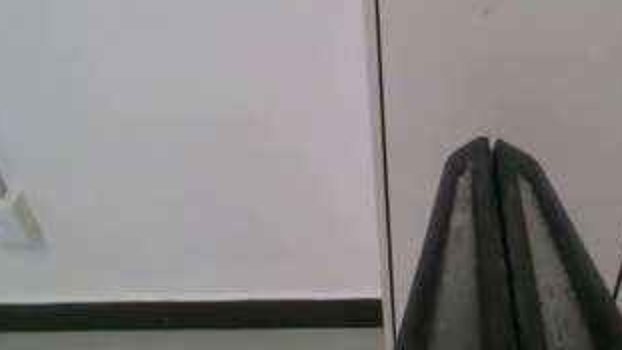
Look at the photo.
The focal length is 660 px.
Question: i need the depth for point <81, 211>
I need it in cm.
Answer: around 96.3 centimeters

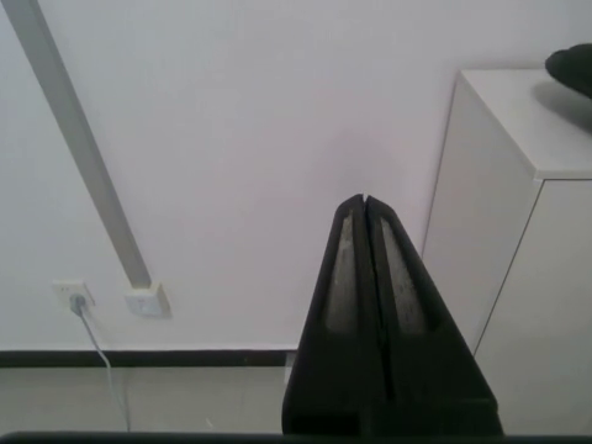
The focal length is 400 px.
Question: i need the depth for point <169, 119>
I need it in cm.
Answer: around 57.6 centimeters

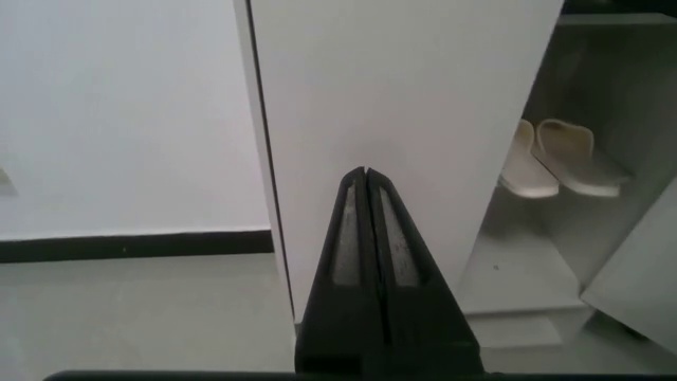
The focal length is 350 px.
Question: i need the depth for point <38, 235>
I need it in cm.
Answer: around 68.1 centimeters

